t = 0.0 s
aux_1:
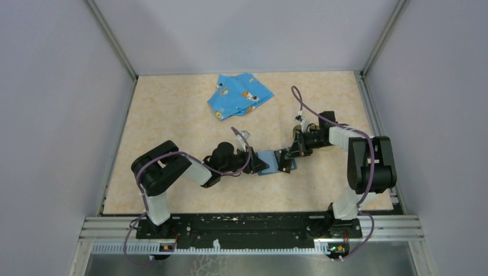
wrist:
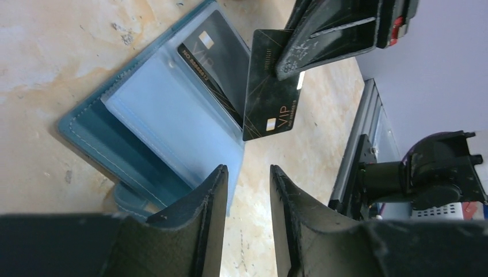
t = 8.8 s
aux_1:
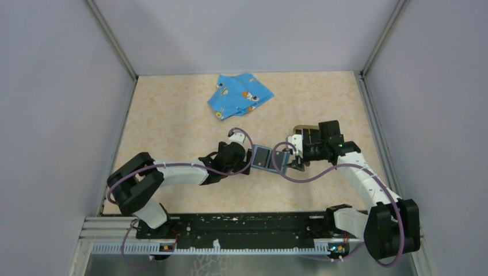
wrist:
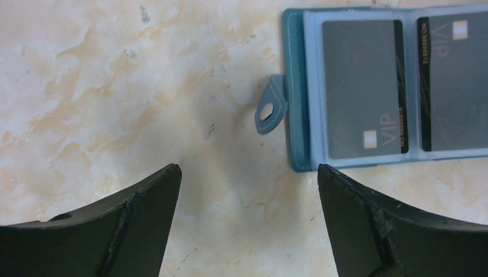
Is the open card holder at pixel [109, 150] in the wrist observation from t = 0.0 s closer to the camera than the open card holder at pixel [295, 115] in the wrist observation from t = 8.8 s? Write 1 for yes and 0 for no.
1
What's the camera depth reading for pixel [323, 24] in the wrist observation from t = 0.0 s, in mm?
175 mm
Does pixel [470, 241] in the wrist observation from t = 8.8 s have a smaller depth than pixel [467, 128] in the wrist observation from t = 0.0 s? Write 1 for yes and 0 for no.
1
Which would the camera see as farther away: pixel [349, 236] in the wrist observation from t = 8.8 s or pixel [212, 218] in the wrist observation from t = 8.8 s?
pixel [212, 218] in the wrist observation from t = 8.8 s
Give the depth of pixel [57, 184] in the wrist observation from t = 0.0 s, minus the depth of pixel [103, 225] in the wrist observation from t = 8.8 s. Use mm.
43 mm
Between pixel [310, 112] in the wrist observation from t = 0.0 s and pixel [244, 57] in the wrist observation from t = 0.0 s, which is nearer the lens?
pixel [244, 57] in the wrist observation from t = 0.0 s
